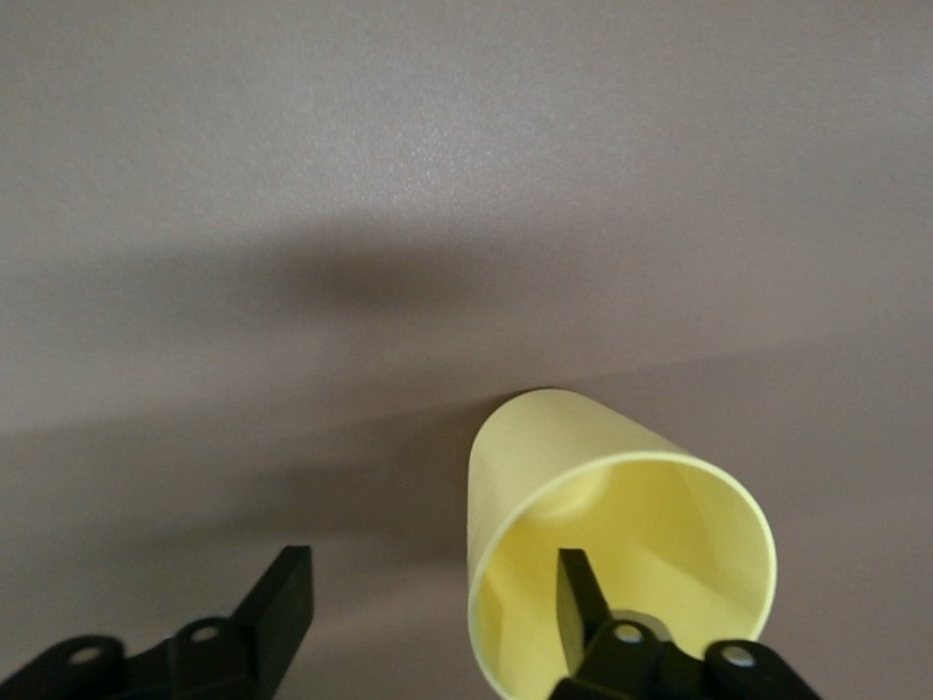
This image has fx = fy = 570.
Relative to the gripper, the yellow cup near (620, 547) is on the right.
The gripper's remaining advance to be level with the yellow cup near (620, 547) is 2.9 cm.
